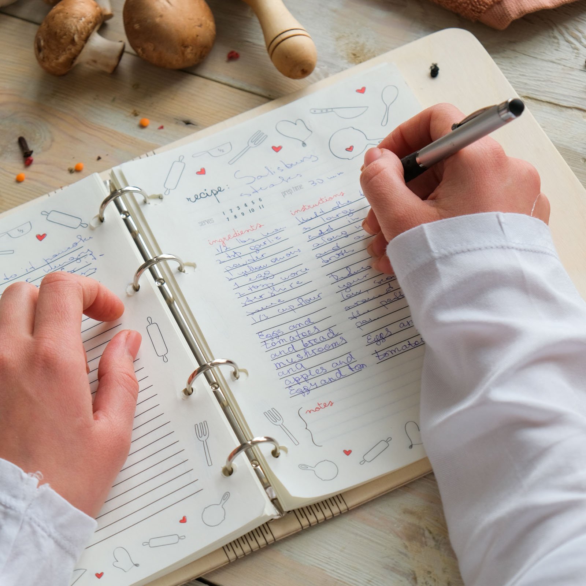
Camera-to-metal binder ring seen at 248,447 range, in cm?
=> Around 41.3cm
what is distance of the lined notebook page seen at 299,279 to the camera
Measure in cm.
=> Around 45.9cm
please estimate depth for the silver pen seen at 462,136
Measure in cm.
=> Around 40.2cm
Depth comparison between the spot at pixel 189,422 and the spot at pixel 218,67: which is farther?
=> The spot at pixel 218,67
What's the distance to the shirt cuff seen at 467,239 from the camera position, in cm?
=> Around 39.9cm
